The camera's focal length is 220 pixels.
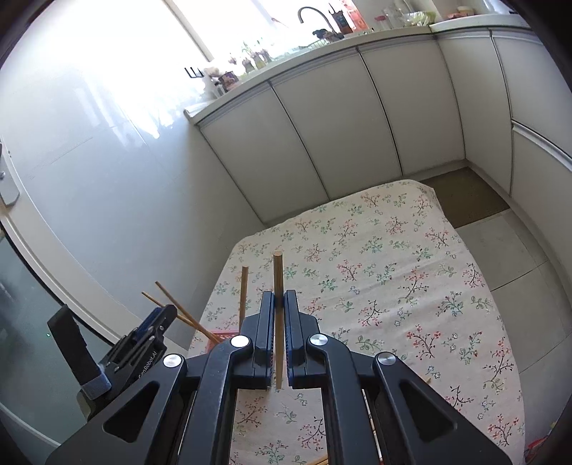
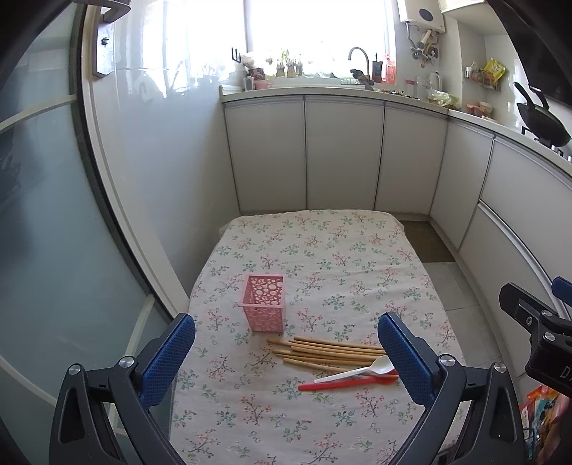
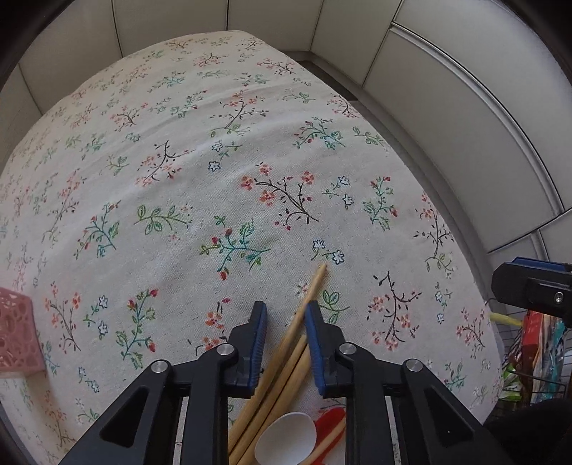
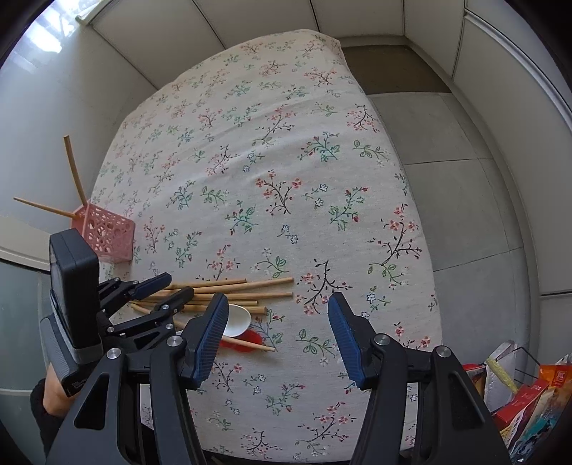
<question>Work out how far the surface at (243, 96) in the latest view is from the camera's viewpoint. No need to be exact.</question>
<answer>313 mm</answer>
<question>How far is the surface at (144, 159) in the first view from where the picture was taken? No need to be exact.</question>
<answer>608 mm</answer>
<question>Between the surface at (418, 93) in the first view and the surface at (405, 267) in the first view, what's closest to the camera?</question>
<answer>The surface at (405, 267) in the first view</answer>
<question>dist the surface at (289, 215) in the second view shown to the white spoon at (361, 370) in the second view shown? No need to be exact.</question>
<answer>569 mm</answer>
